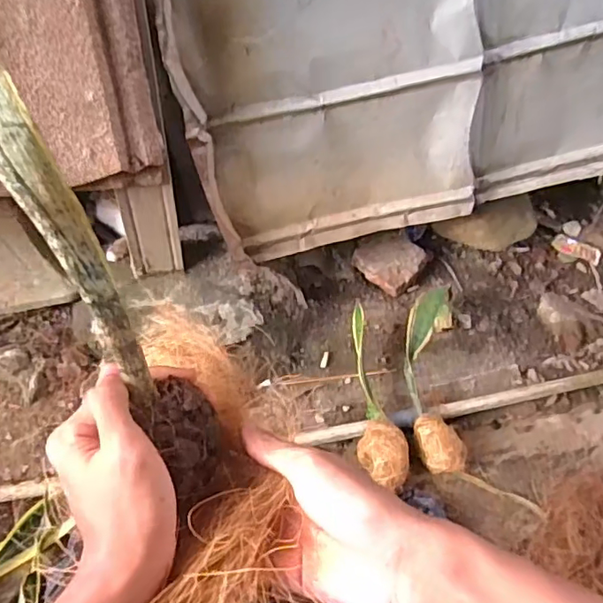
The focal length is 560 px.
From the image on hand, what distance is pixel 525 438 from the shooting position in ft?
2.884

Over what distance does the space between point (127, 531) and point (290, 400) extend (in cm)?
61.3

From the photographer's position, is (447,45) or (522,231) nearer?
(447,45)

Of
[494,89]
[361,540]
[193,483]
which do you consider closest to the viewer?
[361,540]

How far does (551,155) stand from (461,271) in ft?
0.880

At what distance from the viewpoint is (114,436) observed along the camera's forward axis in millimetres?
271

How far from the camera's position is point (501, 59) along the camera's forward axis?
82.3 cm

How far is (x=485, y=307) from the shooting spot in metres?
1.074

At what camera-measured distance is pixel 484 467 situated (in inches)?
33.43

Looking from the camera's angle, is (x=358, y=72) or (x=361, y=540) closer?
(x=361, y=540)

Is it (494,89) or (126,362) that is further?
(494,89)

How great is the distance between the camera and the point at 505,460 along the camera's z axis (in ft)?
2.810

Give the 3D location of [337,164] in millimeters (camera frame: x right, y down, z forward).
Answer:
(55, -210, 854)

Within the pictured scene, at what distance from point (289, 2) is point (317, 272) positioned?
1.576 ft

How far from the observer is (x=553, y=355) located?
99.6 centimetres

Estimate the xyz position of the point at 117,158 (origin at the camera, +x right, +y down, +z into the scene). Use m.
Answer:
(-0.219, -0.170, 0.664)

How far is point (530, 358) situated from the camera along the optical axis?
994mm

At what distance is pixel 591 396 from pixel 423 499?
36.6cm

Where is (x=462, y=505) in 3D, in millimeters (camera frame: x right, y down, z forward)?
(228, 288, 789)

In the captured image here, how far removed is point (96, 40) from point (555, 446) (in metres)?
0.837

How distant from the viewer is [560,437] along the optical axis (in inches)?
34.72

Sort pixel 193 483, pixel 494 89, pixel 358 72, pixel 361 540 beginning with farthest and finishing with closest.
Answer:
pixel 494 89 > pixel 358 72 > pixel 193 483 > pixel 361 540

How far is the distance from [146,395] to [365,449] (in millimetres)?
562
